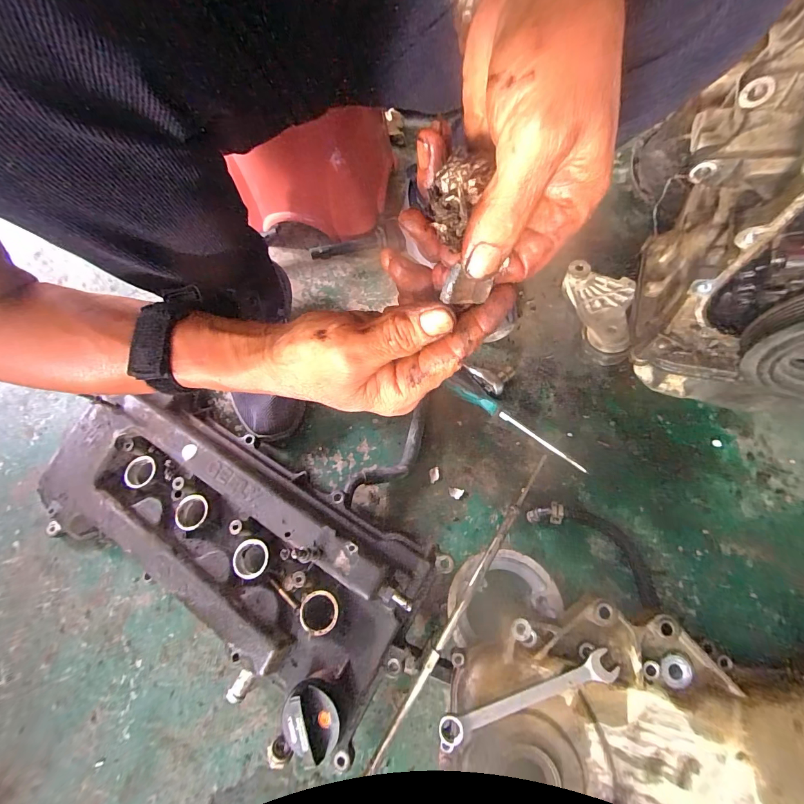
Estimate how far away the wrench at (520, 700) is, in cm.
33.0
